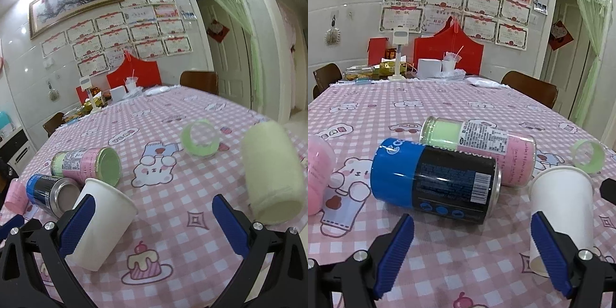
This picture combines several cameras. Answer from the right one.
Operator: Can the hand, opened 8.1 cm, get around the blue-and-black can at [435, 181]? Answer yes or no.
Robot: Yes.
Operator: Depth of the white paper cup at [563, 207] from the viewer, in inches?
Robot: 5.9
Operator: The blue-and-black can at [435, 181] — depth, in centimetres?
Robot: 15.5
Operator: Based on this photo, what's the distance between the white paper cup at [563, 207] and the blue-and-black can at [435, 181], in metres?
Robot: 0.108
